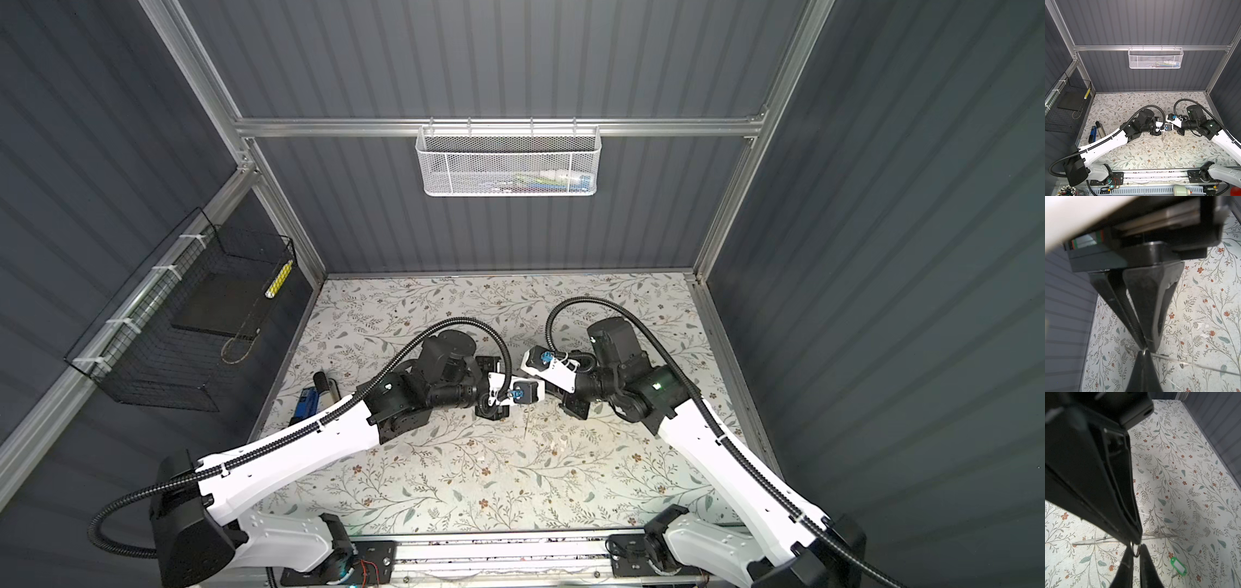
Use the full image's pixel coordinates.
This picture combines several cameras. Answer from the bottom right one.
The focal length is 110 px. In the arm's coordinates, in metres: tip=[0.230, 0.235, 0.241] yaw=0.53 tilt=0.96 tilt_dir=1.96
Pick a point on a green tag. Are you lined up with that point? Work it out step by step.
Green tag: pixel (1178, 566)
Going straight down, the gripper lands at: (1118, 548)
Offset right in the picture ≈ 0.164 m
Offset up in the picture ≈ -0.040 m
Picture right, in the arm's axes = (cos(yaw), sin(yaw)) = (cos(0.53), sin(0.53)) = (0.863, 0.506)
Picture up, in the arm's axes = (-sin(yaw), cos(yaw)) = (-0.506, 0.863)
Move = offset right × picture right + offset up × picture up = 0.164 × (0.863, 0.506) + (-0.040) × (-0.506, 0.863) = (0.162, 0.048) m
New position = tip + move = (0.230, 0.235) + (0.162, 0.048) = (0.392, 0.283) m
Distance to move = √(0.162² + 0.048²) = 0.169 m
Lined up (within 0.02 m)? 0.169 ≥ 0.02, so no
